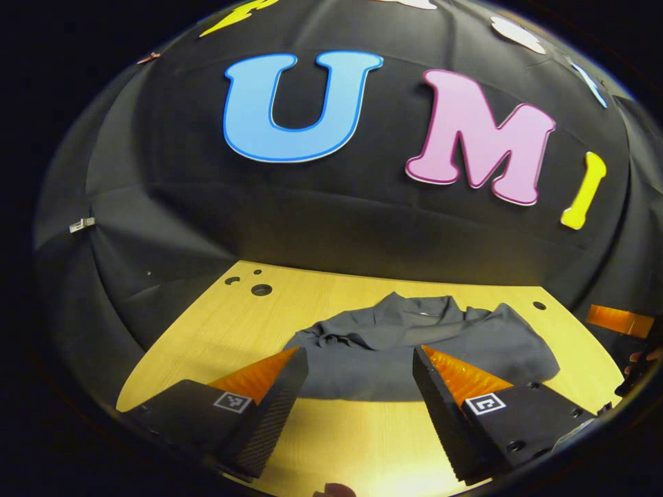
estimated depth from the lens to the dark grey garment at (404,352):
0.347 m
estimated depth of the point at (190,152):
0.421 m
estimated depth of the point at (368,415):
0.226 m
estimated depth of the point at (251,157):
0.415 m
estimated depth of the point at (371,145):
0.380 m
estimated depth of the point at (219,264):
0.661 m
